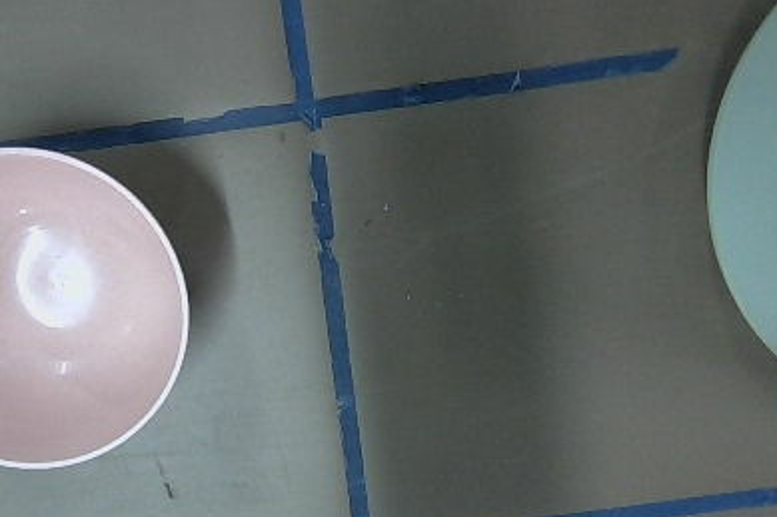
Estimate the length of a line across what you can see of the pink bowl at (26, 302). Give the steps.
Real span ≈ 14.8 cm
Edges: (23, 148), (23, 466)
Span in the image = 466 - 148 = 318 px
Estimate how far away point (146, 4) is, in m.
0.457
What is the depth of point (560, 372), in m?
0.486
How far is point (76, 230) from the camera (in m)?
0.471
